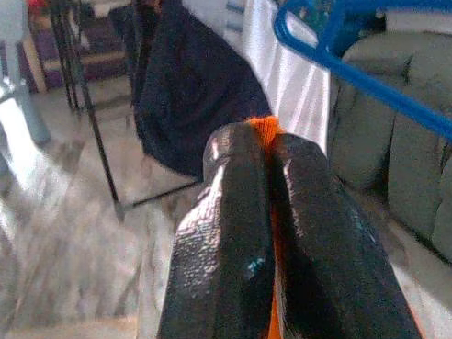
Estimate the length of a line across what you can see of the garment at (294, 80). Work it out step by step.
Real size: about 32.1 cm
Edge pixels: (246, 0), (326, 134)
Apparent size = sqrt((326 - 246)^2 + (134 - 0)^2) = 156 px
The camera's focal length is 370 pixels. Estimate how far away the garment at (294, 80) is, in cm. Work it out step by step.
Distance from the camera = focal length * real size / apparent size = 370 * 32.1 / 156 = 76.1 cm
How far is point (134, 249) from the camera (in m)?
1.041
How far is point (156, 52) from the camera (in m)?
0.659
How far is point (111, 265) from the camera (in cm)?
99.3
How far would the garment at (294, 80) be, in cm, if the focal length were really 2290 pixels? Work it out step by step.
Distance from the camera = focal length * real size / apparent size = 2290 * 32.1 / 156 = 471.2 cm
